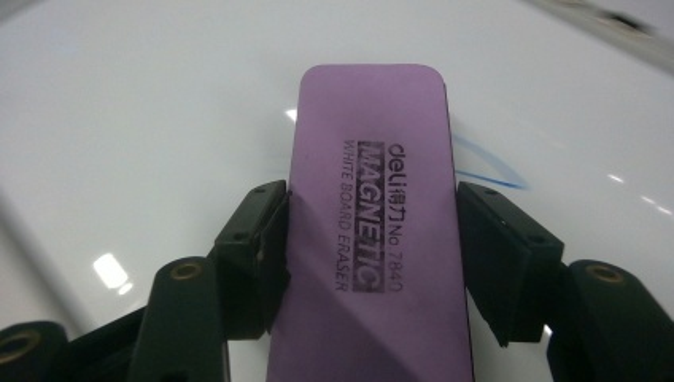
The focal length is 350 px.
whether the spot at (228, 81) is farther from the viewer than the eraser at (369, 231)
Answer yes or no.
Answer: Yes.
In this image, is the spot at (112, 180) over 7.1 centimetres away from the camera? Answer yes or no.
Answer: Yes.
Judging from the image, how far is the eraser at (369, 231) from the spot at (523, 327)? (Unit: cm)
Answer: 3.7 centimetres.
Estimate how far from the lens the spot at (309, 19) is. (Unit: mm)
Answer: 172 millimetres.
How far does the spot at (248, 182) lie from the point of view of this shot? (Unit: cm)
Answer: 13.7 centimetres.
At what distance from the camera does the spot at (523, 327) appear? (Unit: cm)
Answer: 6.8 centimetres.
